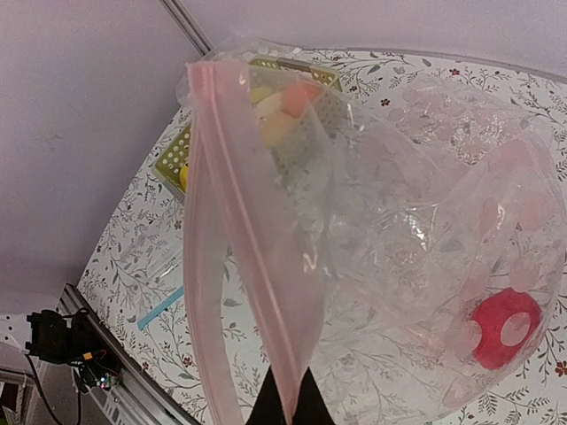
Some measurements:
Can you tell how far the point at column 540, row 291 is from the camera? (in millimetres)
Roughly 239 millimetres from the viewpoint.
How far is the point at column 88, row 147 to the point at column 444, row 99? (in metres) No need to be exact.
Best guess: 0.73 metres.
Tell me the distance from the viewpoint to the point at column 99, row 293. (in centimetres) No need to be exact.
Depth: 53 centimetres.
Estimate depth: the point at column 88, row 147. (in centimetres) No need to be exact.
Somewhere near 58 centimetres.
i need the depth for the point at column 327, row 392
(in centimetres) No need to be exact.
Its depth is about 30 centimetres.
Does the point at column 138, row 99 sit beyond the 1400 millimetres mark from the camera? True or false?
false
